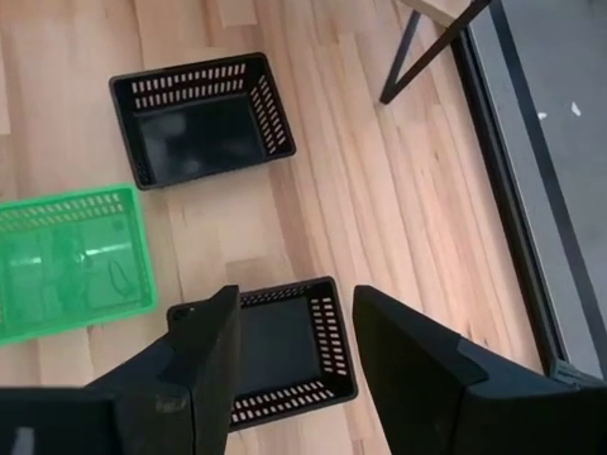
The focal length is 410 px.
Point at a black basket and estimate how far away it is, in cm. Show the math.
Pixel: (197, 109)
Edges: (190, 65), (216, 172)
Size in the image = √((216 - 190)² + (172 - 65)²) = 110 px
Real size ≈ 10.8 cm
Depth = focal length × real size / size in the image = 410 × 10.8 / 110 = 40.3 cm
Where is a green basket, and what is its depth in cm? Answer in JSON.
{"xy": [48, 253], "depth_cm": 38.5}
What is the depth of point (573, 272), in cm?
153.1
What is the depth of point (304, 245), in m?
0.440
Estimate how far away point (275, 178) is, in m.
0.447
